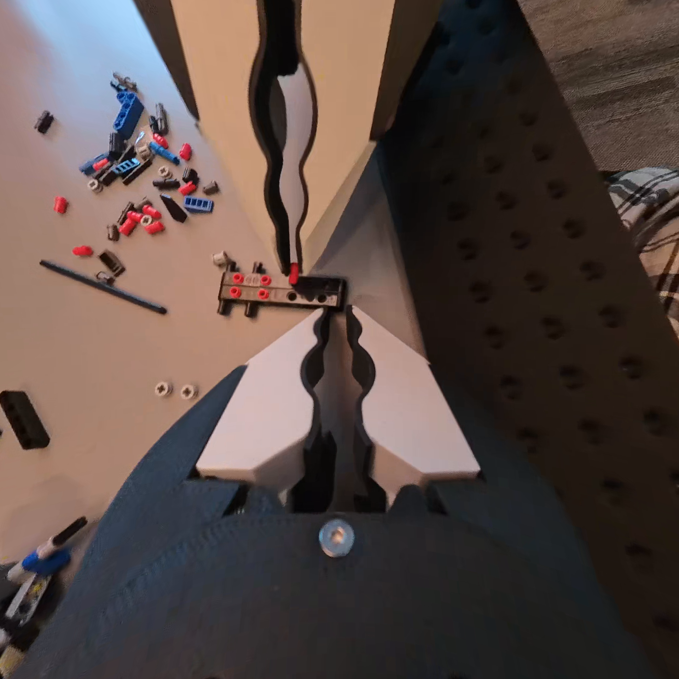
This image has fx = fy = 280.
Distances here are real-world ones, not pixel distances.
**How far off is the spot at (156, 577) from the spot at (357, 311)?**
About 10.2 centimeters.

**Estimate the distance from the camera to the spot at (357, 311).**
It's about 12.6 centimeters away.

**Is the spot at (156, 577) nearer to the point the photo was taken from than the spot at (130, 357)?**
Yes.

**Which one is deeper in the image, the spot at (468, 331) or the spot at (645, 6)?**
I think the spot at (645, 6).

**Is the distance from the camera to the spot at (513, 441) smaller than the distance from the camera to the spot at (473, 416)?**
No.

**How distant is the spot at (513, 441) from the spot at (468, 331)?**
Looks like 4.8 centimeters.

